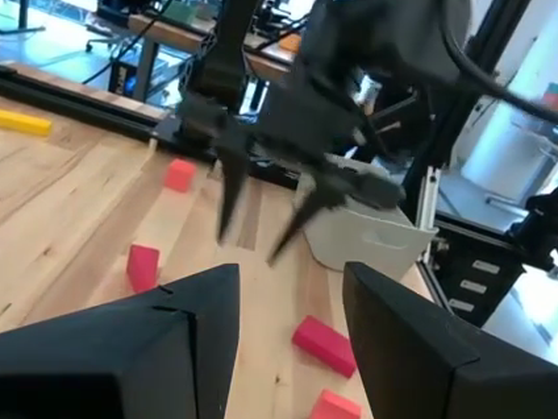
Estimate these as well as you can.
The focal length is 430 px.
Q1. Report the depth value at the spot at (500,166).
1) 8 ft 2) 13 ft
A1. 2)

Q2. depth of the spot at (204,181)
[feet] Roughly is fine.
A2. 2 ft.

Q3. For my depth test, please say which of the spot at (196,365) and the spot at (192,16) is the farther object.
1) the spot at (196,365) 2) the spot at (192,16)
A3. 2)

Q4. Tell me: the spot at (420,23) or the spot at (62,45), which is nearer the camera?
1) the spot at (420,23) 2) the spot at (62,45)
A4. 1)

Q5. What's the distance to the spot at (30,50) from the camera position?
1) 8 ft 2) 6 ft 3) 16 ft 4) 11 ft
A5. 4)

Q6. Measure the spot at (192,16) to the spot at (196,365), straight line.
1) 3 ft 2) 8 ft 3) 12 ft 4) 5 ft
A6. 2)

